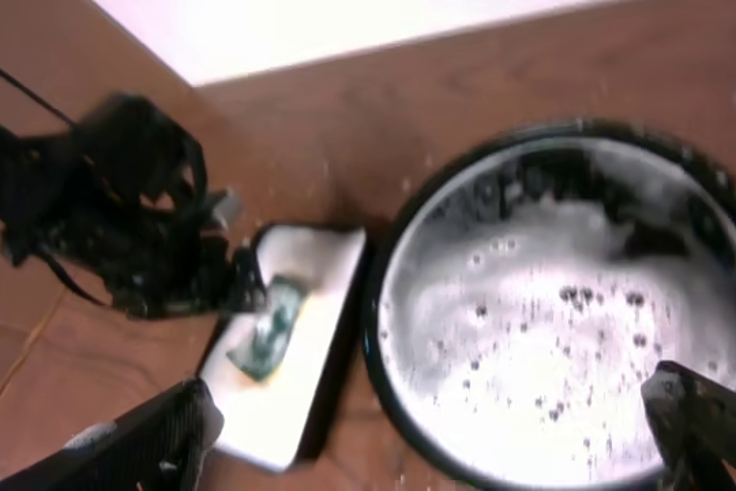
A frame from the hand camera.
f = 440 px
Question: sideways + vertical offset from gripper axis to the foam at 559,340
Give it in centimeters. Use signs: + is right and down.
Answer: [11.8, 15.9]

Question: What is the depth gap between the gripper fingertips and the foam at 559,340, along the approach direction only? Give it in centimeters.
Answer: 23.7

